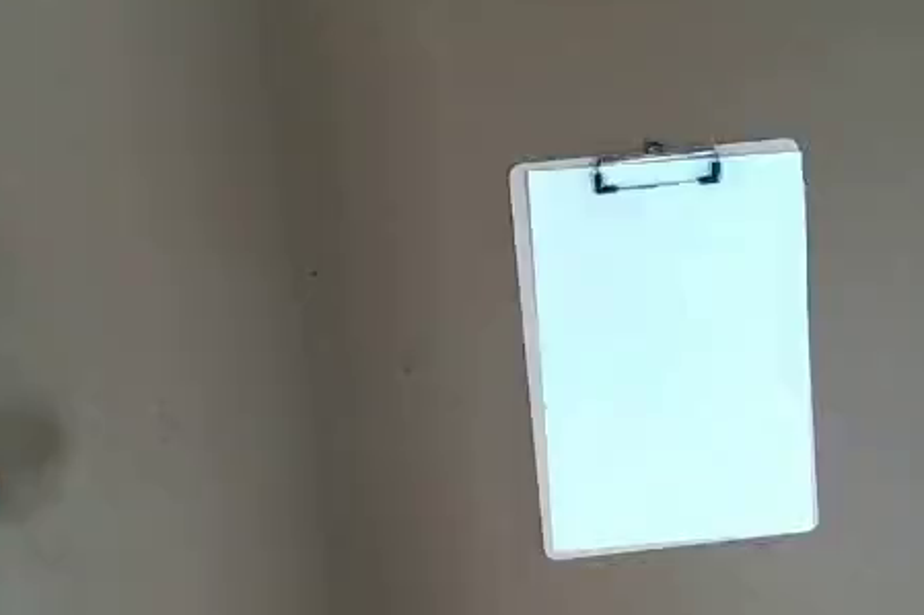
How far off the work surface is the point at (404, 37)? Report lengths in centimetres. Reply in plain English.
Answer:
Relative to the work surface, the height of the point at (404, 37) is 0.0 centimeters.
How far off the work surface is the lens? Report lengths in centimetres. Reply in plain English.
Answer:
The camera is 61.1 centimeters above the work surface.
